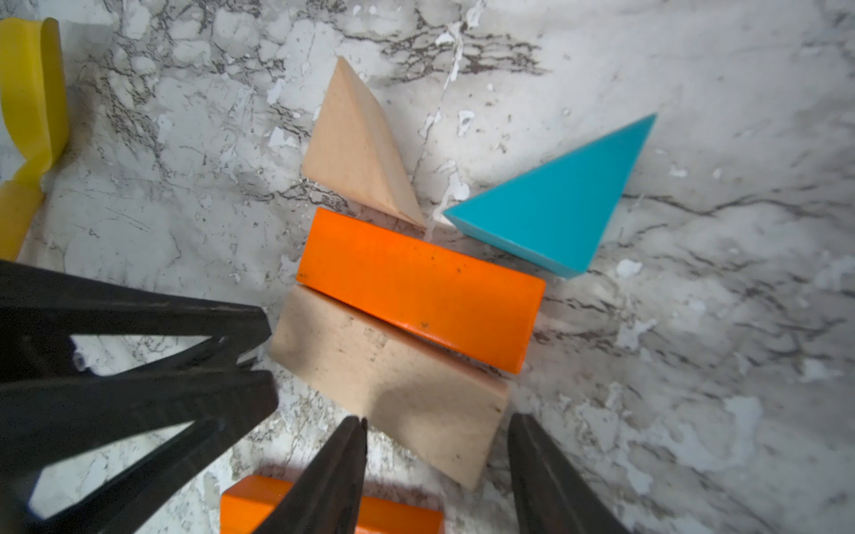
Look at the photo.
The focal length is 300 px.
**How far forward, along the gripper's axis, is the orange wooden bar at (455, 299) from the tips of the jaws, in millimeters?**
16 mm

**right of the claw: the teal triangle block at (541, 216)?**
yes

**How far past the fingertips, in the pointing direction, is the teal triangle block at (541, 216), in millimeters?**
11 mm

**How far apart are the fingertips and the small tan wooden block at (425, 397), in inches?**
0.5 in

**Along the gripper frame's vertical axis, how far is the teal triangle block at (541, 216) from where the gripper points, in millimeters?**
up by 64 mm

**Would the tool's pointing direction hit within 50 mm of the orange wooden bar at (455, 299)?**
yes

